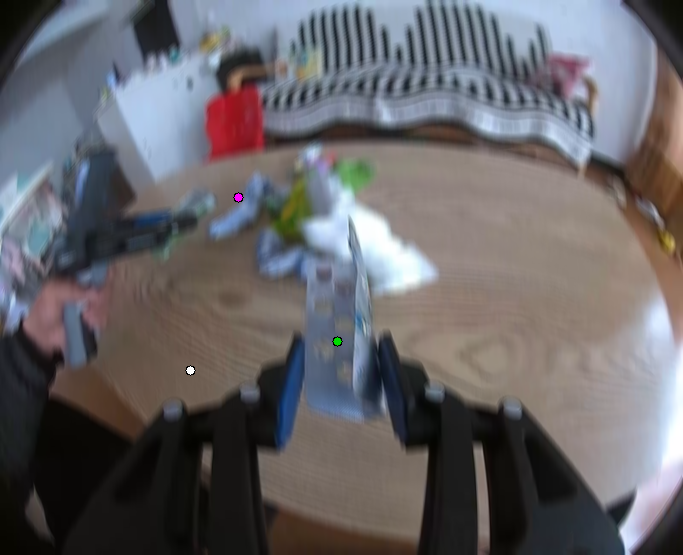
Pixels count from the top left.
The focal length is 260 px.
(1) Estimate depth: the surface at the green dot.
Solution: 12.4 cm
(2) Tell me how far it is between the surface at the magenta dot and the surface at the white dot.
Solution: 29.8 cm
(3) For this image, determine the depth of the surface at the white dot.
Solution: 22.0 cm
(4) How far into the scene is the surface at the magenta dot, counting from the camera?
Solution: 40.7 cm
